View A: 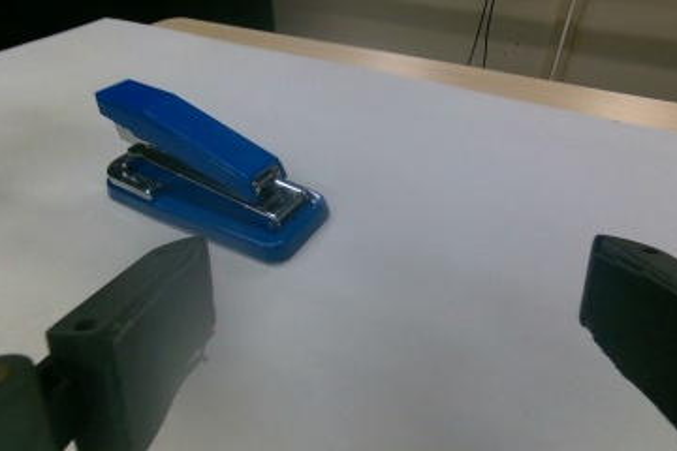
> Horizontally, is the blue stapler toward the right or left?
left
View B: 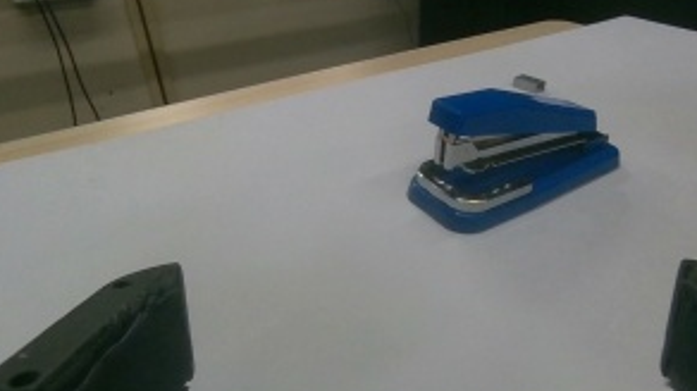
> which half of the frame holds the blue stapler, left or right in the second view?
right
